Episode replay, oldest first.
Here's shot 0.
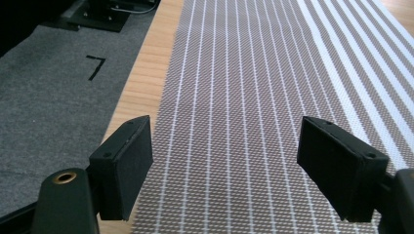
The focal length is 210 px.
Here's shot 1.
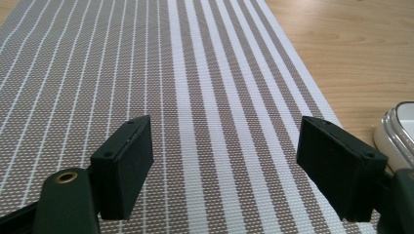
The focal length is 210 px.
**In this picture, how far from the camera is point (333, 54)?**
27.1 cm

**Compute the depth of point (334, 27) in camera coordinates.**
31.9 cm

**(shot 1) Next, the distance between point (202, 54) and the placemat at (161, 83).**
6.1 cm

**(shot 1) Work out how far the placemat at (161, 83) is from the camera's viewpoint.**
18.3 cm

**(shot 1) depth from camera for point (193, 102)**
17.7 cm

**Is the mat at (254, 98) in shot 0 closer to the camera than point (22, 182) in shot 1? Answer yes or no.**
No

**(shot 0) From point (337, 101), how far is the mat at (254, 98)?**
7.6 cm

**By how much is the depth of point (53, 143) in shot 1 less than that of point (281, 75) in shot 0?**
5.8 cm

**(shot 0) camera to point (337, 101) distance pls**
18.4 cm

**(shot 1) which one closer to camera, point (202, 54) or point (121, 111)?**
Point (121, 111)

